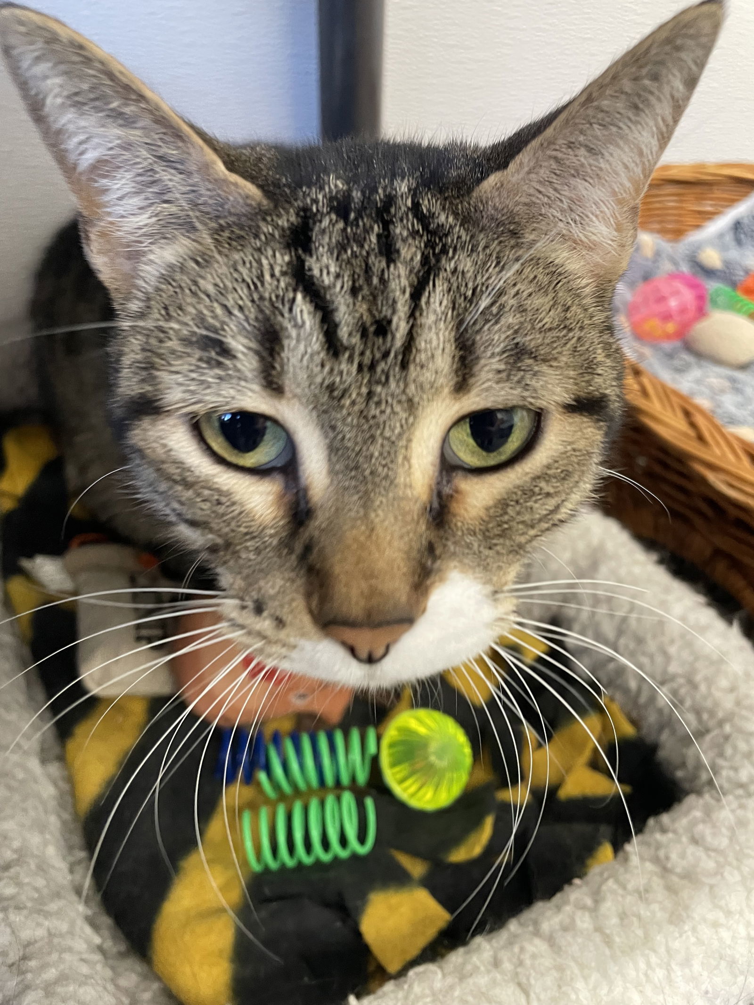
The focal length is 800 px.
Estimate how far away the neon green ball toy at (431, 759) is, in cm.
19.7
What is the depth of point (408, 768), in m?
0.193
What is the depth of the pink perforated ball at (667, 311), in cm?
30.9
